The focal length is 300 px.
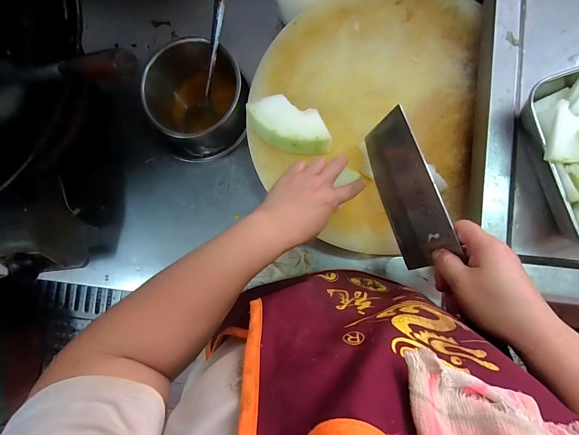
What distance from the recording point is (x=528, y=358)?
23.6cm

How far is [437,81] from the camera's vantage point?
41.9 centimetres

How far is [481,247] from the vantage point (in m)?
0.264

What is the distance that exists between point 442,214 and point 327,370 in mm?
202

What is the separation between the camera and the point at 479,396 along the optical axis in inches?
6.67

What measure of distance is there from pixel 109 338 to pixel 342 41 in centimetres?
46.1

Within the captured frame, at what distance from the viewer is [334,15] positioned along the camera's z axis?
1.446 ft

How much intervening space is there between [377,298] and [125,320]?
23.2cm

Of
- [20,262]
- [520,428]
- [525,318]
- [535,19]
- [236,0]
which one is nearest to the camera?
[520,428]

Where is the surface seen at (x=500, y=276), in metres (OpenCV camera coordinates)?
(0.174, 0.049, 0.247)

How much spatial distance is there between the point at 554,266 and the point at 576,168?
4.45 inches

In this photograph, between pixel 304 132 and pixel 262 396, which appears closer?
pixel 262 396

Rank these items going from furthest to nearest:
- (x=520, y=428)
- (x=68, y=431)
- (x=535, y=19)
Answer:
(x=535, y=19) > (x=68, y=431) > (x=520, y=428)

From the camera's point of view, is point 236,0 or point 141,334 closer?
point 141,334

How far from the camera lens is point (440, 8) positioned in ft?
1.373

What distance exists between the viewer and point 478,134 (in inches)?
14.96

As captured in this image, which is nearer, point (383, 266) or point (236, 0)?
point (383, 266)

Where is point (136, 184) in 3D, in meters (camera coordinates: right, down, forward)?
(-0.283, -0.062, 0.556)

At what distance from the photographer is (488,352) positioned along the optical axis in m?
0.204

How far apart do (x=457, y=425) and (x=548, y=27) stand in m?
0.468

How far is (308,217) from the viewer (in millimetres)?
334

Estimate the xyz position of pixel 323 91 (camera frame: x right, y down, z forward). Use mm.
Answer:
(49, -186, 440)

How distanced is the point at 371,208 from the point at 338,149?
0.099 metres
